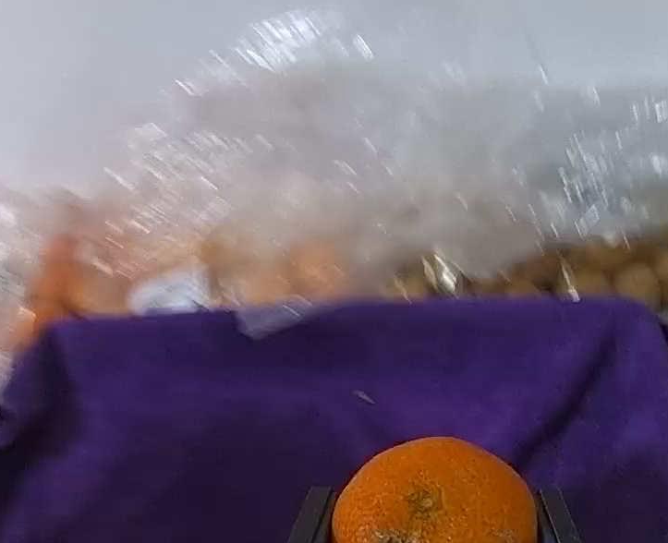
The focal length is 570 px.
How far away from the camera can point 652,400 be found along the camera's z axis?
0.169 metres

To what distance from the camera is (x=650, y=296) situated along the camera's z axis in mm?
230

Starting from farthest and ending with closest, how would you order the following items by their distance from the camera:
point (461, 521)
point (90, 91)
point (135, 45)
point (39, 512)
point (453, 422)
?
point (90, 91), point (135, 45), point (39, 512), point (453, 422), point (461, 521)

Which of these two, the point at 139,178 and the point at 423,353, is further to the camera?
the point at 139,178

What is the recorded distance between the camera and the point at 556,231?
203 millimetres

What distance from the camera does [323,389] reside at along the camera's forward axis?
253 mm

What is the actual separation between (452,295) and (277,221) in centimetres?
10.2

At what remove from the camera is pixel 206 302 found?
11.45 inches

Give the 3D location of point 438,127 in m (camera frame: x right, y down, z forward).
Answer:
(0.046, -0.068, 0.257)

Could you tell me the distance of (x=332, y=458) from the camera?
223mm

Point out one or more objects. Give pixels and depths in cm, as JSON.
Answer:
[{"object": "purple towel", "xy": [332, 397], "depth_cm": 24.9}, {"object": "large orange mandarin", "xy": [433, 540], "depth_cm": 8.6}]

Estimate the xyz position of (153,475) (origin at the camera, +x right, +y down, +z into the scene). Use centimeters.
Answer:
(-8.6, 9.0, 24.3)

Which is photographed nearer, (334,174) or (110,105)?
(334,174)

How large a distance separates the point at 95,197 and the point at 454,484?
0.346 meters

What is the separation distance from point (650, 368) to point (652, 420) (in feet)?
0.076

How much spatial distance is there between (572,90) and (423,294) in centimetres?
10.9

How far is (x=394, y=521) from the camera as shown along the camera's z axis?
9.1 centimetres

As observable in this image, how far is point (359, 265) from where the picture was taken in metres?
0.256
